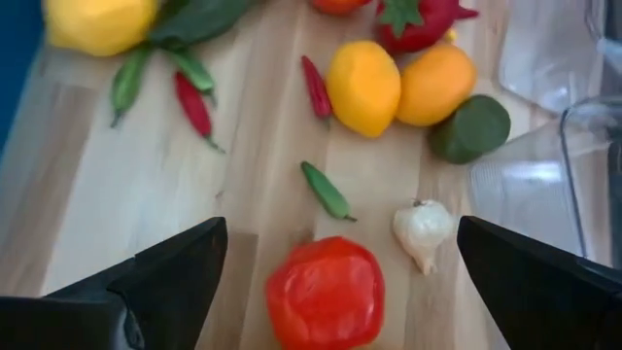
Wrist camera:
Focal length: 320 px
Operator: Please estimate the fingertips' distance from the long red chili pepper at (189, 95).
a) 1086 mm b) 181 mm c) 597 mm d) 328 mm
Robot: b)
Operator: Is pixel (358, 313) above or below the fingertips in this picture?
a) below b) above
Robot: a)
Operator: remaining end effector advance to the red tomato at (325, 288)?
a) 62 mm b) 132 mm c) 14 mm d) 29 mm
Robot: a)
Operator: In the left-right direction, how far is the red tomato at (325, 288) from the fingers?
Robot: left: 4 mm
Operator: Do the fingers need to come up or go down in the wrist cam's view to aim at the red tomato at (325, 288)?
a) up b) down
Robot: b)
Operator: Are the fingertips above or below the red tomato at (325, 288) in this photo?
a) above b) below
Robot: a)
